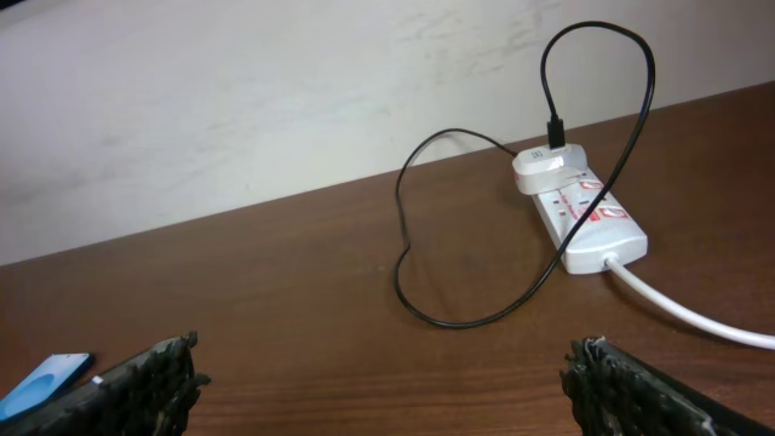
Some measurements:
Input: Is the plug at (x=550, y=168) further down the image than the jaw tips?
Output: No.
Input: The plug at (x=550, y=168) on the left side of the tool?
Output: no
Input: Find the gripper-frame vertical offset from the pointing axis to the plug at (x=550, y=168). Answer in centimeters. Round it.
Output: You'd move 5 centimeters down.
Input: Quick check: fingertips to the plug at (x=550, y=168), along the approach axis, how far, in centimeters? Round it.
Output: The plug at (x=550, y=168) is 30 centimeters ahead.
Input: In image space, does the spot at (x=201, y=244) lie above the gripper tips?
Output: Yes.
